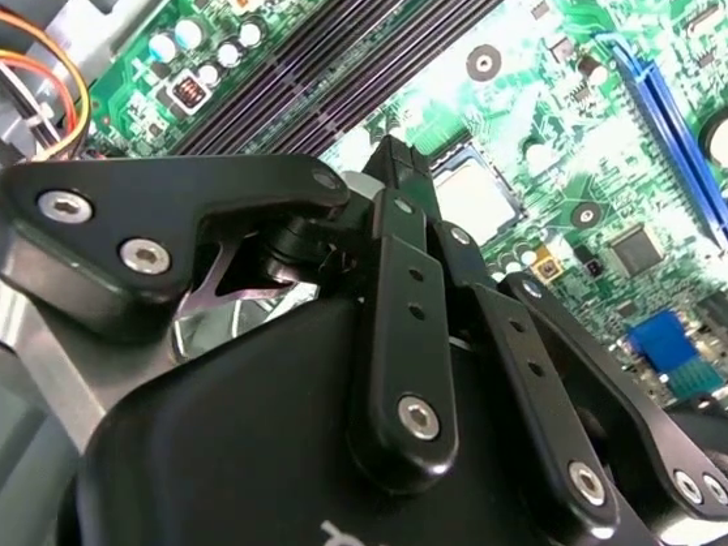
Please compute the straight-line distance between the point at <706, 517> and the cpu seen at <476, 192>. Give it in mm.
Approximately 128 mm.
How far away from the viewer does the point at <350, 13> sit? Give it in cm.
Approximately 15.9 cm.
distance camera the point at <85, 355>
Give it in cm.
Approximately 7.1 cm.
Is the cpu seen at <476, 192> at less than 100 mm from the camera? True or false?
False.
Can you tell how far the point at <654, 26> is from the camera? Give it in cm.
Approximately 16.9 cm.
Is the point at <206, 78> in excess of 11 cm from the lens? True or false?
True.
